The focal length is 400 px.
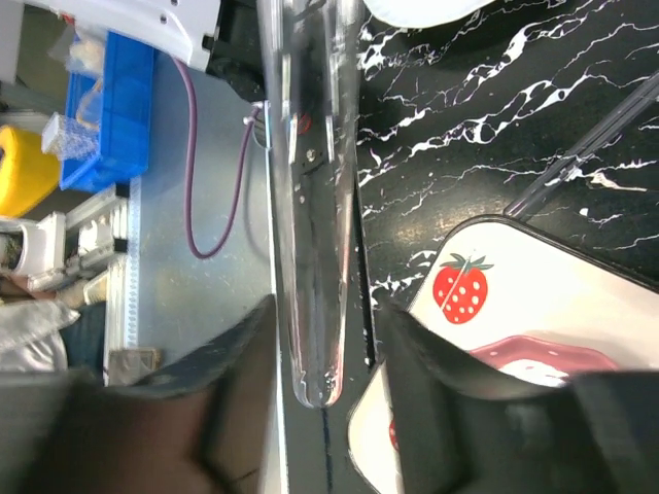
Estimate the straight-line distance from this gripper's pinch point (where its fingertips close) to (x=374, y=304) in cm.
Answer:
25.9

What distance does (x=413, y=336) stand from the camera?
10.1cm

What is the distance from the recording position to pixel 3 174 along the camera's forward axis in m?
1.49

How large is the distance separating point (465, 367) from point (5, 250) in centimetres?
106.4

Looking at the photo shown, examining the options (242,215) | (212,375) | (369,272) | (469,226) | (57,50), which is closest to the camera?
(212,375)

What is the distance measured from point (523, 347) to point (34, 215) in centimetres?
182.1

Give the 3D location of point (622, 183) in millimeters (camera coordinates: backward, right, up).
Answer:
(-287, 208, 49)

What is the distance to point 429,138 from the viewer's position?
15.24 inches

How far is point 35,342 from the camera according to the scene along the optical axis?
3.386 feet

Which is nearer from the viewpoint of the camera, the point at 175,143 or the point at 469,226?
the point at 469,226

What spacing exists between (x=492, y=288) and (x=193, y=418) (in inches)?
12.38

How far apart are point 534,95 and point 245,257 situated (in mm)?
371

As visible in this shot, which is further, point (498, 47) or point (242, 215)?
point (242, 215)

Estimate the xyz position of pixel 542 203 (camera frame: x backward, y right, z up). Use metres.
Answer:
(-0.318, 0.166, 0.038)

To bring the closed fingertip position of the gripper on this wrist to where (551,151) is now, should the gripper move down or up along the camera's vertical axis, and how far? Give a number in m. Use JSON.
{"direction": "up", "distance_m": 0.099}

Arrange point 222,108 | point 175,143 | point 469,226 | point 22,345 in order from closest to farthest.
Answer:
point 469,226 → point 222,108 → point 175,143 → point 22,345

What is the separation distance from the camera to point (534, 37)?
337mm

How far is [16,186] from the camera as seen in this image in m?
1.47

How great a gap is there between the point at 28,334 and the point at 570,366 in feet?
3.98

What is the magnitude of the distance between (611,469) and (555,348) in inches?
11.38

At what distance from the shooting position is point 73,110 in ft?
2.62

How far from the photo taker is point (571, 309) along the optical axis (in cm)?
29.2

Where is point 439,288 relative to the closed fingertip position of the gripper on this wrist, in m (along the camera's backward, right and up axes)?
(-0.204, 0.094, -0.013)

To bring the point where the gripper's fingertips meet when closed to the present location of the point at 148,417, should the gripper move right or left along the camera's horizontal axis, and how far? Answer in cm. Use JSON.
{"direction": "left", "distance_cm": 1.9}

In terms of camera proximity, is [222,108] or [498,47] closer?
[498,47]

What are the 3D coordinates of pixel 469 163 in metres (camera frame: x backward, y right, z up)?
(-0.360, 0.121, 0.079)

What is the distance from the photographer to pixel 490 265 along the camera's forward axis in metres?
0.33
